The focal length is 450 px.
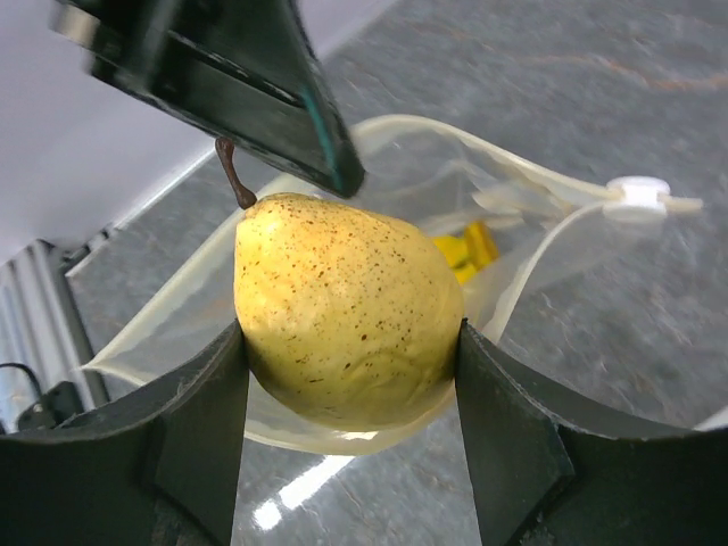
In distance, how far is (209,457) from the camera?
9.6 centimetres

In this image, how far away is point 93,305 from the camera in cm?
49.9

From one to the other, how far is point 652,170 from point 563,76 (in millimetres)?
128

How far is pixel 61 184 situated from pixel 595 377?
0.607 meters

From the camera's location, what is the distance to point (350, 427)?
132 millimetres

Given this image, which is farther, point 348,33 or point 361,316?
point 348,33

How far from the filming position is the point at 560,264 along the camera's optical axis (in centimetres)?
36.3

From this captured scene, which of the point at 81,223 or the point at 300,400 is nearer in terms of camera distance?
the point at 300,400

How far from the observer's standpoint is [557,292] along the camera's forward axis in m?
0.355

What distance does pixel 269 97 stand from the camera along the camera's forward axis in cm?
15.9

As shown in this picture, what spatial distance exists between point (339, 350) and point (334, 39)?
52.6 cm

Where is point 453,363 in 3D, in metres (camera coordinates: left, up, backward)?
(-0.028, -0.028, -0.138)

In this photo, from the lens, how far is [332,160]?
0.537ft

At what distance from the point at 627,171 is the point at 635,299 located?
115mm

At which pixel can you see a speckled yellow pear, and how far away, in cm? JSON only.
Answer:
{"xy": [341, 313], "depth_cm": 11.7}

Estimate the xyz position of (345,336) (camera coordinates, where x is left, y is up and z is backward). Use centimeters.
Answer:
(0.4, -1.6, -11.7)

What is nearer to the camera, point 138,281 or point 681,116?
point 681,116

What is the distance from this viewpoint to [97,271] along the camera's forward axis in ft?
1.699
